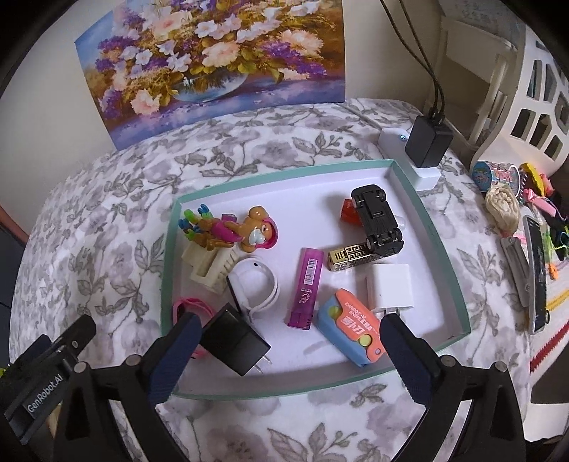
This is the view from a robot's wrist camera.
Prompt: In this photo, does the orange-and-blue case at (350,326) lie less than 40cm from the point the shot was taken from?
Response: Yes

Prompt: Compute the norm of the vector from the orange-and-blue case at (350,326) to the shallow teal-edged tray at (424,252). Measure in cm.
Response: Estimated: 12.8cm.

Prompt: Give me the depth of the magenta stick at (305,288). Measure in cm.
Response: 20.0cm or so.

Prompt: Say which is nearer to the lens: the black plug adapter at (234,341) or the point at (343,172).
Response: I'd say the black plug adapter at (234,341).

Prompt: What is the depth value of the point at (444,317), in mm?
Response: The depth is 181mm.

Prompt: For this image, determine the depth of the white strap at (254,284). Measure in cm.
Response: 21.7cm or so.

